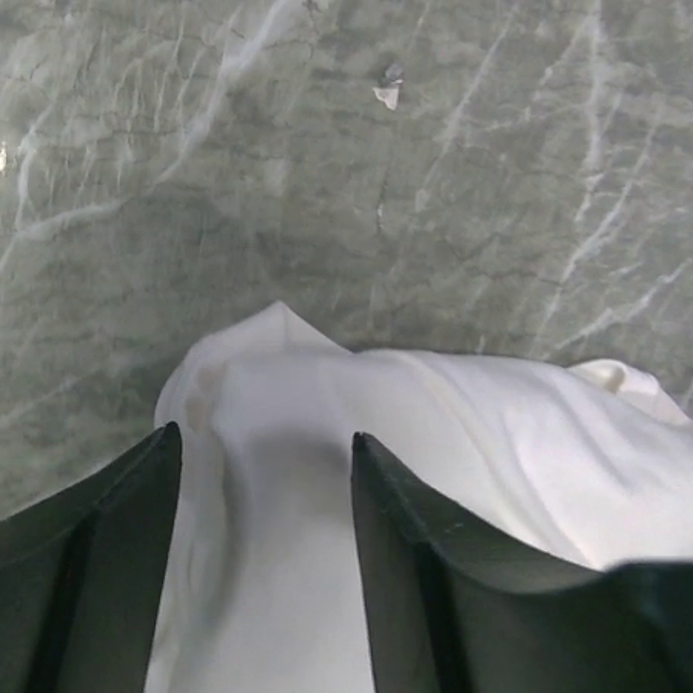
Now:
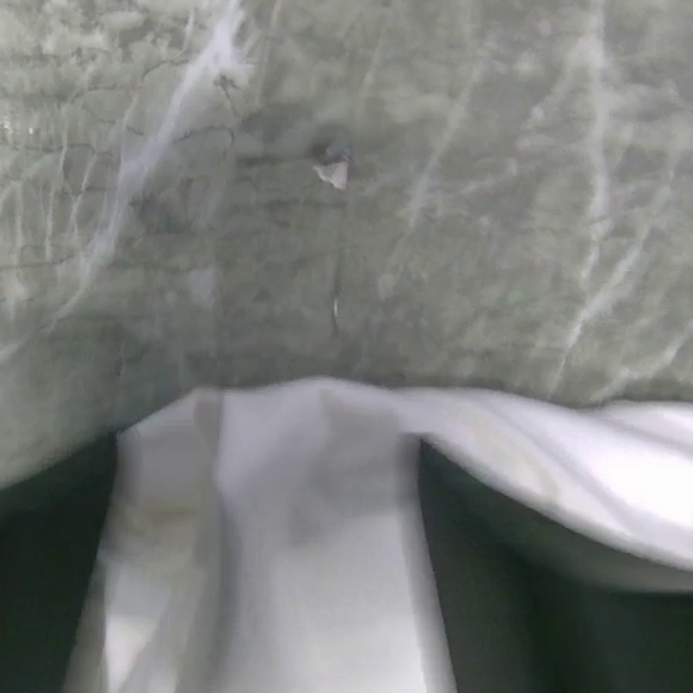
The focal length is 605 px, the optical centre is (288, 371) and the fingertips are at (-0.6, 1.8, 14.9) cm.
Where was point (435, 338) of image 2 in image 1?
[457, 253]
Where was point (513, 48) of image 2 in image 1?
[533, 16]
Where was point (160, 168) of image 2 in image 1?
[253, 67]
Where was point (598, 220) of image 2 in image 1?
[591, 173]
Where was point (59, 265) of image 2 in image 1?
[163, 137]
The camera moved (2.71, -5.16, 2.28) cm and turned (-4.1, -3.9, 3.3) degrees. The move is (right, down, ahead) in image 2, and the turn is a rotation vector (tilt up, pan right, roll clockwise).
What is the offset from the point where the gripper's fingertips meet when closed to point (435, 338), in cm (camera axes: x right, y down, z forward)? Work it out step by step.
Match in image 1: (457, 253)
Lens distortion: small
Without the rotation = (457, 253) rotated by (4.1, 3.9, -3.3) degrees = (497, 193)
Shift in y = 193 − 338 = -145 px
Pixels from centre = 193 − 371 = -178 px
Depth = (focal length × move down − pixels from centre × move ahead) / shift = (605 × (-5.16) − (-178) × 2.28) / (-145) = (-3121.8 − (-405.84)) / (-145) = -2715.96 / (-145) = 18.7 cm
Right of the camera = (x − centre x) × depth / focal length = (435 − 288) × 18.7 / 605 = 4.5 cm
Down from the camera = (y − centre y) × depth / focal length = (338 − 371) × 18.7 / 605 = -1.0 cm
Offset = (right, down, depth) − fingertips = (4.5, -1.0, 18.7) − (-0.6, 1.8, 14.9) = (5.1, -2.8, 3.8) cm
Between the fingers? no
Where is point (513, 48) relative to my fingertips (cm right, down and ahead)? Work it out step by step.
Match in image 1: (533, 16)
Lens distortion: small
Without the rotation = (533, 16) rotated by (4.1, 3.9, -3.3) degrees = (572, -73)
Shift in y = -73 − 48 = -121 px
Pixels from centre = -73 − 371 = -444 px
Depth = (focal length × move down − pixels from centre × move ahead) / shift = (605 × (-5.16) − (-444) × 2.28) / (-121) = (-3121.8 − (-1012.32)) / (-121) = -2109.48 / (-121) = 17.4 cm
Right of the camera ≈ 6.6 cm
Down from the camera ≈ -9.4 cm
Offset = (right, down, depth) − fingertips = (6.6, -9.4, 17.4) − (-0.6, 1.8, 14.9) = (7.2, -11.2, 2.5) cm
Between the fingers? no
